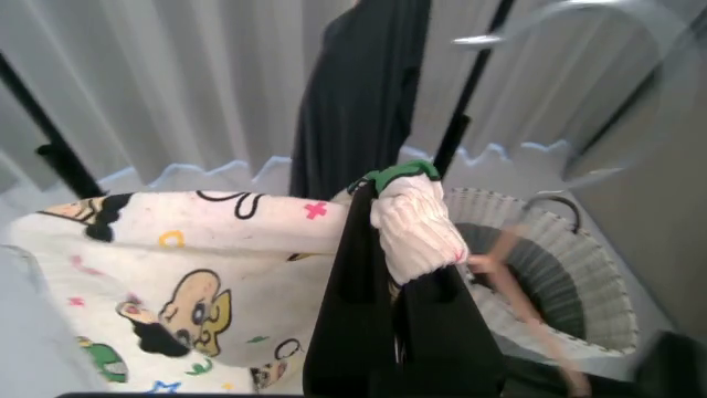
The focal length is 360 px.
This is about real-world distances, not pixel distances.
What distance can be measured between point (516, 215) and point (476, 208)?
0.108 metres

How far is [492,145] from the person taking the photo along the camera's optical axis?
1738 mm

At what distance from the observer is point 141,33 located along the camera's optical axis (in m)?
1.009

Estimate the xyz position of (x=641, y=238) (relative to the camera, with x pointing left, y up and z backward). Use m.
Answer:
(-1.146, -0.133, -1.409)

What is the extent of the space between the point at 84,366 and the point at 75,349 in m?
0.068

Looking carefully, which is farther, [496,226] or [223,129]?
[223,129]

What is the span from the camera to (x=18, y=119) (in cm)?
115.0

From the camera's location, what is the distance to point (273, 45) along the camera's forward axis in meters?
1.122

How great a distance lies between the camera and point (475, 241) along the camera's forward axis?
1.154 metres

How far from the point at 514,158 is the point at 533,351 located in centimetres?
113.0

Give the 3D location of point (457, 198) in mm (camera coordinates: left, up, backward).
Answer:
(-298, 16, -1010)

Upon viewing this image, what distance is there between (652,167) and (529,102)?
51.6 centimetres

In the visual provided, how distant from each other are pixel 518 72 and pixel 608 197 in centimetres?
70.0

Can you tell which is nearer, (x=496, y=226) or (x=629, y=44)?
(x=496, y=226)

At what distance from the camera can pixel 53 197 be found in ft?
4.423

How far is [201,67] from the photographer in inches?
44.87

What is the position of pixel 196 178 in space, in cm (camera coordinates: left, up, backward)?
(64.6, 10.7, -148.5)

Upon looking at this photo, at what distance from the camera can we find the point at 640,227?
141.3cm

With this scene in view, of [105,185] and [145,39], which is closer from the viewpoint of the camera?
[145,39]

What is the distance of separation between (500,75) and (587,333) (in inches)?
36.65

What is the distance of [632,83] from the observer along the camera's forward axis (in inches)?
62.09
